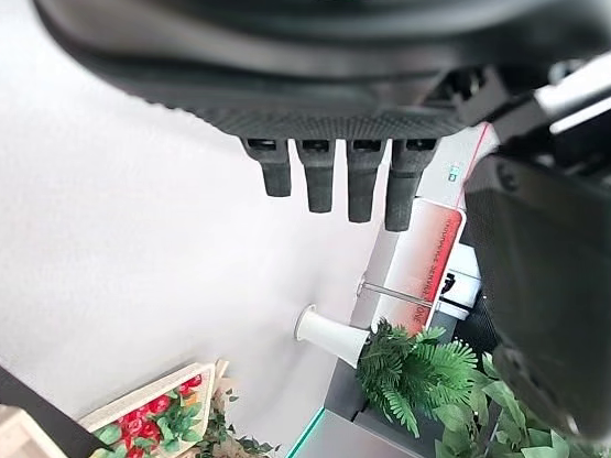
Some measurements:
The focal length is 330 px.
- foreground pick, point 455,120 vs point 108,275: Point 455,120.
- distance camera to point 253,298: 1.445 m.
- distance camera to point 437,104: 0.059 m.
